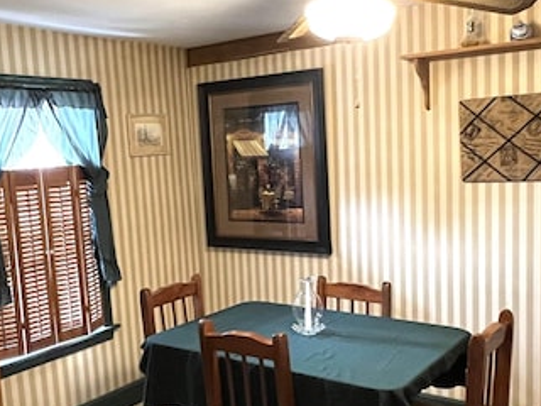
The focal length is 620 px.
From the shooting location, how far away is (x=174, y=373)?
265 cm

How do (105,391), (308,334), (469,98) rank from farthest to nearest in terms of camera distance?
1. (105,391)
2. (469,98)
3. (308,334)

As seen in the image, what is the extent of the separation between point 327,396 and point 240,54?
8.28ft

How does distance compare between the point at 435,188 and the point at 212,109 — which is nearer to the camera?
the point at 435,188

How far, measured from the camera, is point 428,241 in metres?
3.45

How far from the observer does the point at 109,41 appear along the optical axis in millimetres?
3838

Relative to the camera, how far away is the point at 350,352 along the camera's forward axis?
243cm

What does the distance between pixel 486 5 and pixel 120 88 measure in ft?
8.22

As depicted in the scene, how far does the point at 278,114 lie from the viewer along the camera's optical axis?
13.0ft

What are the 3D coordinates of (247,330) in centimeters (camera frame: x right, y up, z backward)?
(-10, -58, -278)

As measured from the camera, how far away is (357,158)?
3.67 meters

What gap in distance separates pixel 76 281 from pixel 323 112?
178 cm

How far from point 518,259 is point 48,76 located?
107 inches

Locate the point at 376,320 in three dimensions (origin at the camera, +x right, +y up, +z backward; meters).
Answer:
(0.48, -0.54, -2.80)

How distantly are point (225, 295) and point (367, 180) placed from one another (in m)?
1.42

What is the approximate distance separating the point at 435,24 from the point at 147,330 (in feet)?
7.14

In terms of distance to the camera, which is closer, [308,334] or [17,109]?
[308,334]

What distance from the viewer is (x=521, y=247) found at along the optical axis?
3.14 m

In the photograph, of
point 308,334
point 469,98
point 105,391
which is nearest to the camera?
point 308,334

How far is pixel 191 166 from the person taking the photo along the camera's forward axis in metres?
4.38

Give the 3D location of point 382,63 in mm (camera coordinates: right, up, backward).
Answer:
(640, 791, -3516)

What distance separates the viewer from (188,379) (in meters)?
2.59
